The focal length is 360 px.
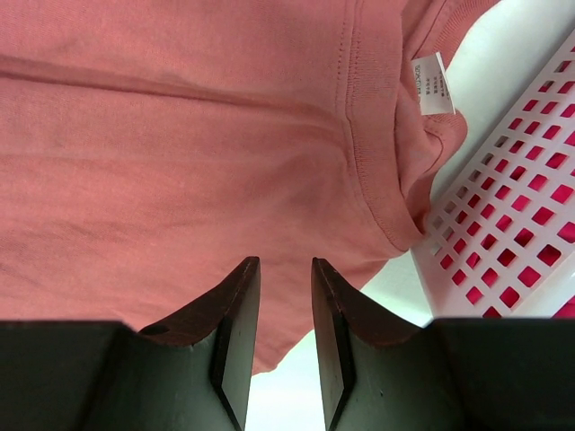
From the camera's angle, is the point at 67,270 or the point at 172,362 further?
the point at 67,270

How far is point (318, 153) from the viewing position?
18.2 centimetres

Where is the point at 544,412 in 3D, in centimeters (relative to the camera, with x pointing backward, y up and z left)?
(-2.8, -1.6, -2.1)

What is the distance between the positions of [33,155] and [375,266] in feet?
0.634

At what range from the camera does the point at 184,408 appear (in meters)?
0.055

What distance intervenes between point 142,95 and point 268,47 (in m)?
0.056

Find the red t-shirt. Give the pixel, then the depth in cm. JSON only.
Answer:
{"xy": [181, 135], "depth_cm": 16.0}

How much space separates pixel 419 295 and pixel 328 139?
0.151m

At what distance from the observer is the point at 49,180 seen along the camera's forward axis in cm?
15.9

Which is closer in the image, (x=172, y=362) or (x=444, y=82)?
(x=172, y=362)

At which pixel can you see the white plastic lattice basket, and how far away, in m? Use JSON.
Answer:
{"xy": [512, 233], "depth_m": 0.149}

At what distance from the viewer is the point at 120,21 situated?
134mm

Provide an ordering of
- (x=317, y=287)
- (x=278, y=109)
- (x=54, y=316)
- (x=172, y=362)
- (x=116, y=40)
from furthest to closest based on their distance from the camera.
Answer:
(x=54, y=316)
(x=278, y=109)
(x=116, y=40)
(x=317, y=287)
(x=172, y=362)

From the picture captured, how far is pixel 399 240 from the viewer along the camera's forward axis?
0.209m

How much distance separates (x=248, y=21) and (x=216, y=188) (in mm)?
78

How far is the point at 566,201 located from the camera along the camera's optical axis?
13.2 cm

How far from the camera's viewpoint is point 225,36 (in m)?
0.145

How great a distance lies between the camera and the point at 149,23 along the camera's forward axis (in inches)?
5.39

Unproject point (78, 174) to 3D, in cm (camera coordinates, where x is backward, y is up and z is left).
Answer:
(-16.1, 1.8, 9.4)
